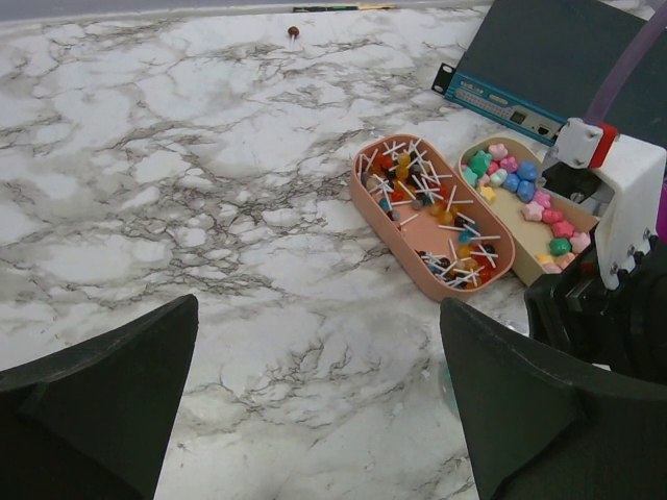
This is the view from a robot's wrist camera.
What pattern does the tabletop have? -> Grey marble veining on white
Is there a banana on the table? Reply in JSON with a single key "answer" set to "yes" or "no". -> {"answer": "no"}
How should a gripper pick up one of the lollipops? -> Gently, by its stick
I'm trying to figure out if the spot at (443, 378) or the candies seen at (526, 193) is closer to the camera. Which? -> the spot at (443, 378)
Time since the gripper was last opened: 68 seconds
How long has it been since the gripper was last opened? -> 68 seconds
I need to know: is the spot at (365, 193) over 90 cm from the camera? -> no
